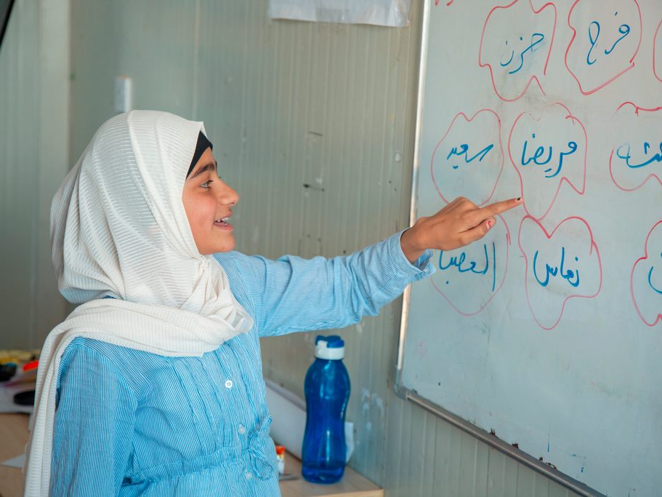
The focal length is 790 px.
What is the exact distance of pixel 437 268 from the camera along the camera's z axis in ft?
5.11

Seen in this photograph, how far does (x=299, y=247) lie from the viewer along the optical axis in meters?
2.08

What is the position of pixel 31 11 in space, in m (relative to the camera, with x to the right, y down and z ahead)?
(-1.30, -1.03, 3.45)

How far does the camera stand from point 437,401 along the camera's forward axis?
1562 millimetres

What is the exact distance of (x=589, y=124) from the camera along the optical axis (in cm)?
121

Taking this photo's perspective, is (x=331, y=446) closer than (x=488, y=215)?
No

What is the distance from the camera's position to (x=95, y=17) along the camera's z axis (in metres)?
3.26

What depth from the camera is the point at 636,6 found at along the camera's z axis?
113 cm

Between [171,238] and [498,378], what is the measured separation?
617mm

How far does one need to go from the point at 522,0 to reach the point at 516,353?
598 millimetres

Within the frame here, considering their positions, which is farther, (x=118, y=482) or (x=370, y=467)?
(x=370, y=467)

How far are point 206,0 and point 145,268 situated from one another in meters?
1.43

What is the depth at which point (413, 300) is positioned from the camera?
162 centimetres

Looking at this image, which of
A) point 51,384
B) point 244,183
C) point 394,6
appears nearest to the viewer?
point 51,384

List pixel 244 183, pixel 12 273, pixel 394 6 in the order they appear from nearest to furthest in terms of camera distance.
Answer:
pixel 394 6 → pixel 244 183 → pixel 12 273

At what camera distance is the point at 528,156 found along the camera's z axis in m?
1.32

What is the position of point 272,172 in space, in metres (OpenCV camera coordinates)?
(-0.16, -0.21, 2.19)

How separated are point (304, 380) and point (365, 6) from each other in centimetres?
88

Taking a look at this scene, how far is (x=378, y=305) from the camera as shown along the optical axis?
1.49m

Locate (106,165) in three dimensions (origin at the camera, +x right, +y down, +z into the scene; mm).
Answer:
(-368, -136, 1304)

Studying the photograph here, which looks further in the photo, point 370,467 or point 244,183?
point 244,183

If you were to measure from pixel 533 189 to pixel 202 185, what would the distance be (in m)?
0.56

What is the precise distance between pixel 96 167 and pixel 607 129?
81 cm
